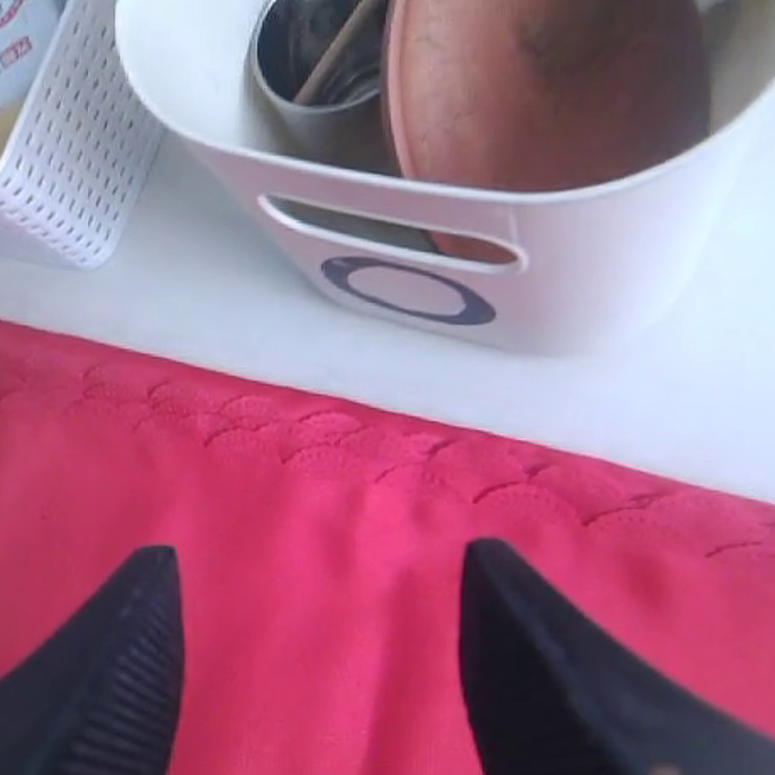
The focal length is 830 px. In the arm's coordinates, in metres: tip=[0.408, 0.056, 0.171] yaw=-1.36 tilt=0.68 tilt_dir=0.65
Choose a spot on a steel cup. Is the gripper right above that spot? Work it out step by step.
Steel cup: at (324, 76)
Where the gripper would land: (477, 597)
Error right in the picture ≈ -0.039 m
Error up in the picture ≈ 0.175 m
Picture right, in the arm's axes = (cos(yaw), sin(yaw)) = (cos(-1.36), sin(-1.36)) = (0.209, -0.978)
Picture up, in the arm's axes = (-sin(yaw), cos(yaw)) = (0.978, 0.209)
Move = error right × picture right + error up × picture up = -0.039 × (0.209, -0.978) + 0.175 × (0.978, 0.209) = (0.163, 0.075) m
New position = tip + move = (0.408, 0.056) + (0.163, 0.075) = (0.571, 0.131) m
Distance to move = √(0.163² + 0.075²) = 0.179 m
Lined up (within 0.02 m)? 0.179 ≥ 0.02, so no
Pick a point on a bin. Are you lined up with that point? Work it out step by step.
Bin: at (586, 288)
Where the gripper would land: (477, 597)
Error right in the picture ≈ 0.042 m
Error up in the picture ≈ 0.085 m
Picture right, in the arm's axes = (cos(yaw), sin(yaw)) = (cos(-1.36), sin(-1.36)) = (0.209, -0.978)
Picture up, in the arm's axes = (-sin(yaw), cos(yaw)) = (0.978, 0.209)
Move = error right × picture right + error up × picture up = 0.042 × (0.209, -0.978) + 0.085 × (0.978, 0.209) = (0.092, -0.023) m
New position = tip + move = (0.408, 0.056) + (0.092, -0.023) = (0.500, 0.033) m
Distance to move = √(0.092² + (-0.023)²) = 0.095 m
Lined up (within 0.02 m)? 0.095 ≥ 0.02, so no
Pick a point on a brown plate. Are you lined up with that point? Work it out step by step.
Brown plate: at (549, 83)
Where the gripper would land: (477, 597)
Error right in the picture ≈ 0.034 m
Error up in the picture ≈ 0.165 m
Picture right, in the arm's axes = (cos(yaw), sin(yaw)) = (cos(-1.36), sin(-1.36)) = (0.209, -0.978)
Picture up, in the arm's axes = (-sin(yaw), cos(yaw)) = (0.978, 0.209)
Move = error right × picture right + error up × picture up = 0.034 × (0.209, -0.978) + 0.165 × (0.978, 0.209) = (0.168, 0.001) m
New position = tip + move = (0.408, 0.056) + (0.168, 0.001) = (0.576, 0.057) m
Distance to move = √(0.168² + 0.001²) = 0.168 m
Lined up (within 0.02 m)? 0.168 ≥ 0.02, so no
